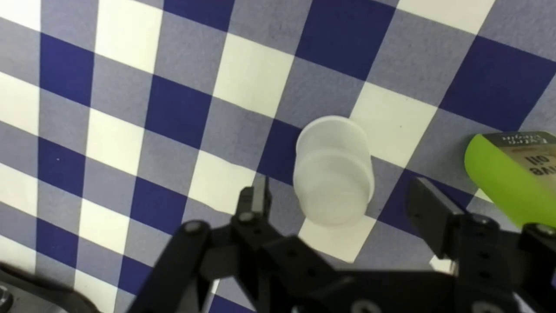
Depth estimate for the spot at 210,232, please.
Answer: Close to 116mm.
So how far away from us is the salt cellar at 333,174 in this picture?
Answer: 139mm.
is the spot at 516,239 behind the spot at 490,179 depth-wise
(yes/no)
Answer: No.
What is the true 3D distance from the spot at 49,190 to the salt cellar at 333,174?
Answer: Estimated: 255mm.
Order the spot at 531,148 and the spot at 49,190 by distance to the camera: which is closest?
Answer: That's the spot at 531,148.
